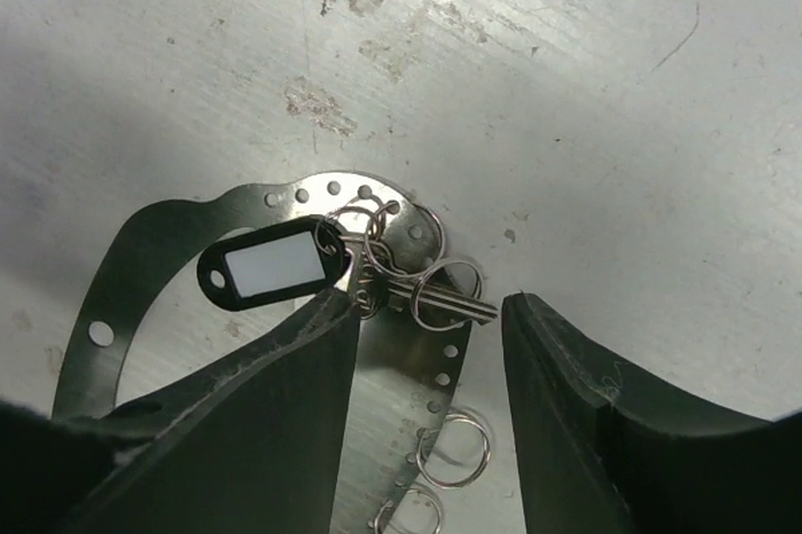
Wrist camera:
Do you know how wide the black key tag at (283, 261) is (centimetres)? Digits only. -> 2.2
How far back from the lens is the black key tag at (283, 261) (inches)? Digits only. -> 6.8
